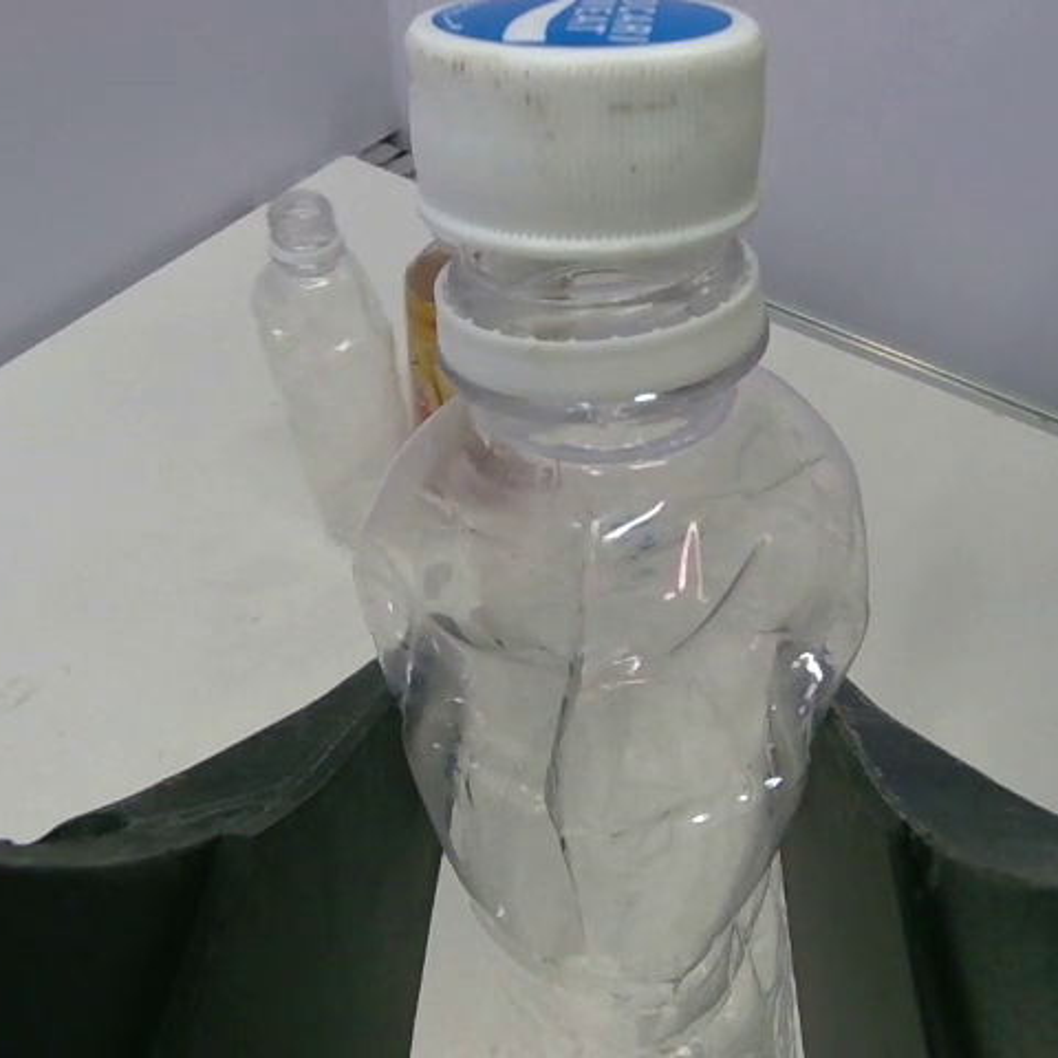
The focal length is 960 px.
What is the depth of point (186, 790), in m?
0.086
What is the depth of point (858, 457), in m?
0.645
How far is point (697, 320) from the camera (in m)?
0.080
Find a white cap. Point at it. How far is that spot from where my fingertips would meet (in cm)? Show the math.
Where the fingertips would meet: pixel (614, 649), depth: about 14.9 cm
White cap: pixel (585, 100), depth: about 6.6 cm
Forward = object depth - fingertip depth = 6.6 - 14.9 = -8.3 cm
Right of the fingertips: about 0.1 cm
Down from the fingertips: about -4.8 cm
Total distance = sqrt(forward^2 + right^2 + down^2) = sqrt((-8.3)^2 + 0.1^2 + (-4.8)^2) = 9.6 cm
